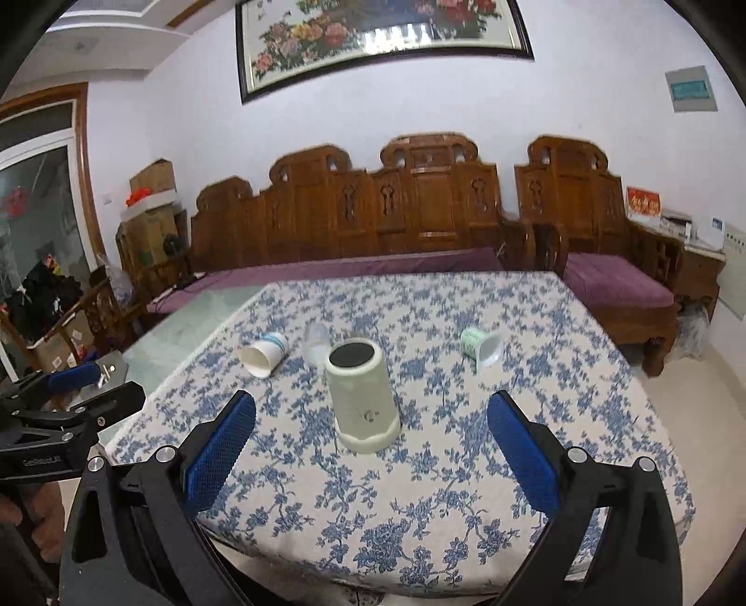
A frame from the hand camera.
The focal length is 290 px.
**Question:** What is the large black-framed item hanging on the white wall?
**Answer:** It is a picture of colorful flowers.

**Question:** Not the length, the width: how wide is the item near (362, 395), in centimeters?
**Answer:** Approximately 7.1 cm.

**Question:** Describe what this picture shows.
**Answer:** A gripper with blue pads reaches toward a cloth-covered table holding a pale container and some cups, with carved wooden seating behind it in a living room.

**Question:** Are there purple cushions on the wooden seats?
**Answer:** Yes, the wooden seats have purple cushions.

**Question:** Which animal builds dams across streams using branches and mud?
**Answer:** The beaver

